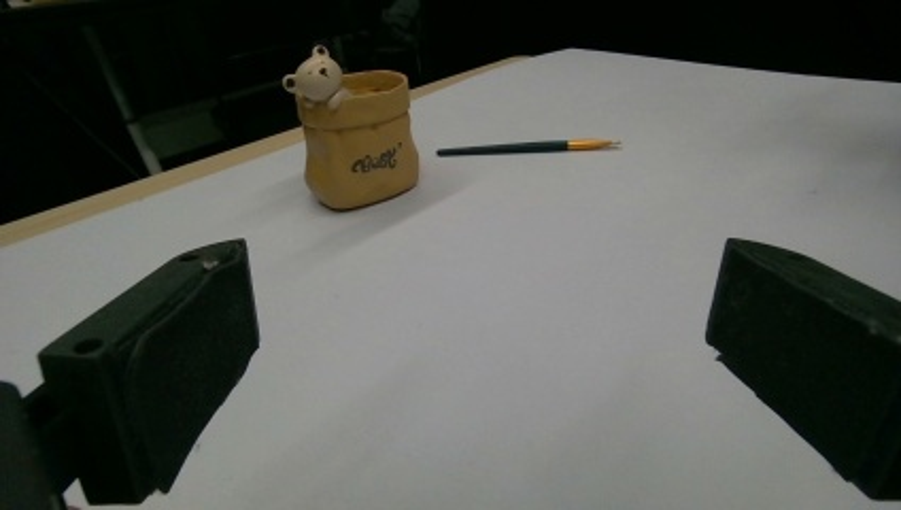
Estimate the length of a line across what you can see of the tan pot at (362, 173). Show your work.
Real size ~ 7.1 cm
Edge pixels: (307, 147), (410, 132)
Size in the image = sqrt((410 - 307)**2 + (147 - 132)**2) = 104 px
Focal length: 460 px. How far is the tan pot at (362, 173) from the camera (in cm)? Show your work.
Depth = focal length * real size / size in the image = 460 * 7.1 / 104 = 31.4 cm
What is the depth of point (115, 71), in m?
1.309
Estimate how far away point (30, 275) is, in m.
0.285
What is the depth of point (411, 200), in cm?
33.3
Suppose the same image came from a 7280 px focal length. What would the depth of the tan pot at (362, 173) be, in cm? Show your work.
Depth = focal length * real size / size in the image = 7280 * 7.1 / 104 = 497.0 cm
